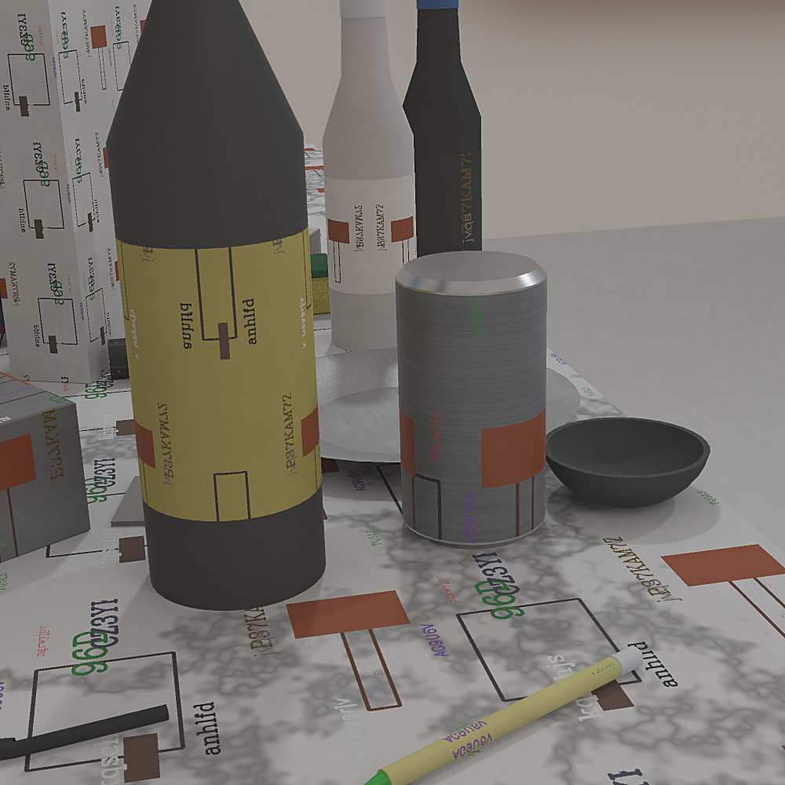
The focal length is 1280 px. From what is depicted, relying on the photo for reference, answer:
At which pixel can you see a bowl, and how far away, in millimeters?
(626, 457), 643 millimeters

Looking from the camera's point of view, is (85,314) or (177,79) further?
(85,314)

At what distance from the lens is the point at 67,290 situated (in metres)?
0.789

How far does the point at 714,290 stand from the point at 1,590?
13.897 feet

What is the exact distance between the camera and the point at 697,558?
0.552 m

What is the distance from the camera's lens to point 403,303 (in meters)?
0.546

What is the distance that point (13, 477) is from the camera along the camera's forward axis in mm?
564

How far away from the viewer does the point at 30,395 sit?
1.931 feet

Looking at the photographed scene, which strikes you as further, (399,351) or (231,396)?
(399,351)

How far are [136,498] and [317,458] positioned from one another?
135 mm

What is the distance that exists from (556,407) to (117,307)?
1.015ft

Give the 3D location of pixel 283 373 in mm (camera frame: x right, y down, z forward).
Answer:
(-43, -8, 500)

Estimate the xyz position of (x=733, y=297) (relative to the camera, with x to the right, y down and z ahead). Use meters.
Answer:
(1.184, -0.328, 4.438)

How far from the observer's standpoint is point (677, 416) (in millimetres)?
3338

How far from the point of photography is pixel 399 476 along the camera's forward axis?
650 millimetres

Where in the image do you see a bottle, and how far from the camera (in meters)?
(443, 136), 0.903 meters

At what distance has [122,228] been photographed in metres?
0.486

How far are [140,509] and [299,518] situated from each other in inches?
4.82
